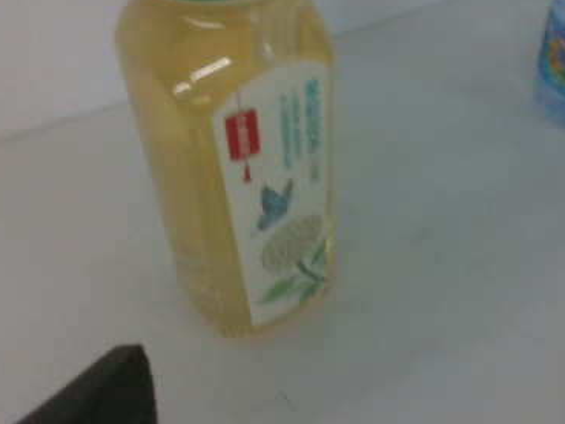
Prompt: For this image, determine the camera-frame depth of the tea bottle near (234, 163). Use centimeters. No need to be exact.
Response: 24 centimeters, roughly.

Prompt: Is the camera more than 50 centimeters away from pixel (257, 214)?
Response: no

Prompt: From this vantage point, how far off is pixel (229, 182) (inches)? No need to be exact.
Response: That's 10 inches.

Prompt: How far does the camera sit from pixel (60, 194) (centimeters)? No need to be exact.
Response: That's 38 centimeters.

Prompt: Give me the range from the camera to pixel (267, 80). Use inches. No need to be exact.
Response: It's roughly 9 inches from the lens.

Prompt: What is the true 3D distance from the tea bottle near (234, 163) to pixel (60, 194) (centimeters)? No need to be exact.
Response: roughly 18 centimeters

